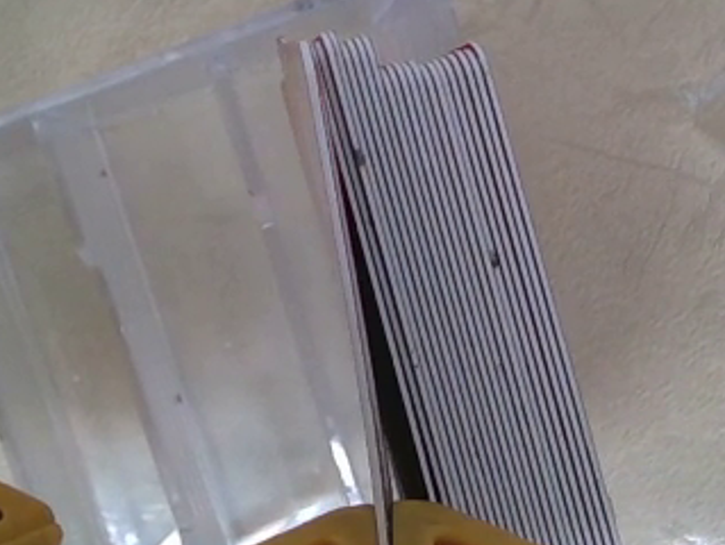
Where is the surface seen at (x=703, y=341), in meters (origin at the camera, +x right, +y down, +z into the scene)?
(0.067, 0.014, 0.175)

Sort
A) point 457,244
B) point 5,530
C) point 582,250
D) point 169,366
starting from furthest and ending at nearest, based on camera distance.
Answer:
point 169,366 > point 582,250 > point 5,530 > point 457,244

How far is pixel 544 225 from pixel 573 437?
0.269 feet

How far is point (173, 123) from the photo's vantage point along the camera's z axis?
18.8 cm

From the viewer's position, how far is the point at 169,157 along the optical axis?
189mm

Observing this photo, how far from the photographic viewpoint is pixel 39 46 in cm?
19.0

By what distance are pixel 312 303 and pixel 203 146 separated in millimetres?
40

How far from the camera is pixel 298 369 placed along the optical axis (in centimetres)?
19.3

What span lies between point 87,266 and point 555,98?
0.350 feet

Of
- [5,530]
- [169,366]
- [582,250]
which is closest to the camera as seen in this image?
[5,530]

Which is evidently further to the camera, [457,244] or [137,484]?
[137,484]

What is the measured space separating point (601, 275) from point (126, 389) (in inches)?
4.19

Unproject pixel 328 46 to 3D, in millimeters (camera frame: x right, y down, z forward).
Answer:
(-4, -24, 96)

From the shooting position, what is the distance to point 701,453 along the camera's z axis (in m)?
0.180

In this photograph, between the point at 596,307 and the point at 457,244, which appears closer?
the point at 457,244

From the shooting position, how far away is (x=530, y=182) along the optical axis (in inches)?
6.91

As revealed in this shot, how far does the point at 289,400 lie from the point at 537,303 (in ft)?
0.346

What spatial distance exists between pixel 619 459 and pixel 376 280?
107mm

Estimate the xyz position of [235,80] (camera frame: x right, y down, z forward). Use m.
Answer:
(-0.026, -0.040, 0.183)

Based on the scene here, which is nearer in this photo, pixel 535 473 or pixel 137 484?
pixel 535 473

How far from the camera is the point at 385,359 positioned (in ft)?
0.331

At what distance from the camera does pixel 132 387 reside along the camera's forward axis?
20.2cm

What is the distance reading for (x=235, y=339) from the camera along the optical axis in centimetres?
19.5
